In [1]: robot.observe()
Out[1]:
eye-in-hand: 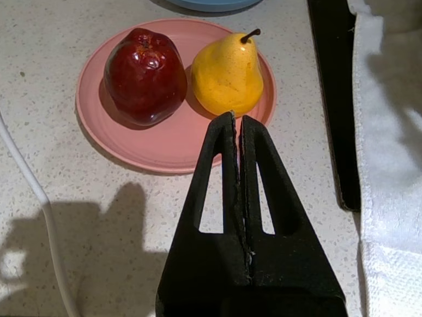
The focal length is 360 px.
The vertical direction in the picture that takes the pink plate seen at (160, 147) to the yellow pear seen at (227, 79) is up.
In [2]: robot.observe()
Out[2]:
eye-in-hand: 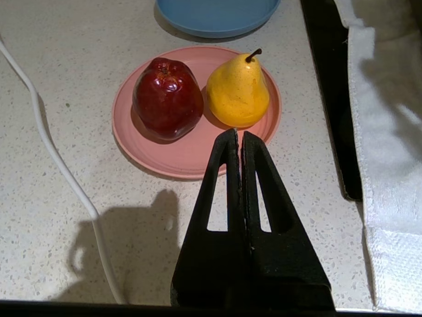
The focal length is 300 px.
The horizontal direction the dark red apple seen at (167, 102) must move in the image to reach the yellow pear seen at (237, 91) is right.
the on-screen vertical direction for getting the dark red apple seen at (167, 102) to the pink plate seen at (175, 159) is down
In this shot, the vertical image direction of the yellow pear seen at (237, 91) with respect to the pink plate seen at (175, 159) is up.
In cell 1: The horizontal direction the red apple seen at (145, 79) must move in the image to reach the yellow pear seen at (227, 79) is right.
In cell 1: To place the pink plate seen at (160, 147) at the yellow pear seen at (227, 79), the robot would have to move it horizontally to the right in the image.
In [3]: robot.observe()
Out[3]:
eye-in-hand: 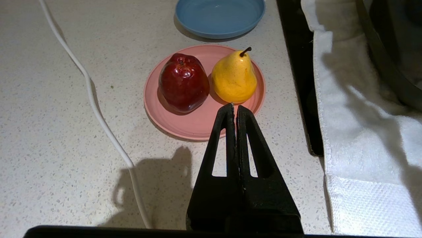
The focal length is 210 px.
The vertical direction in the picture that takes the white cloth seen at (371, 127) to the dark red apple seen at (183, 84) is up.
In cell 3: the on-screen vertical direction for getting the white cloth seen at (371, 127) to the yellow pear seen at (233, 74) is up
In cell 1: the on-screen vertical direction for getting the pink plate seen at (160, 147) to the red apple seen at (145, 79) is up
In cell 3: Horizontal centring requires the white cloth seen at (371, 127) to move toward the left.
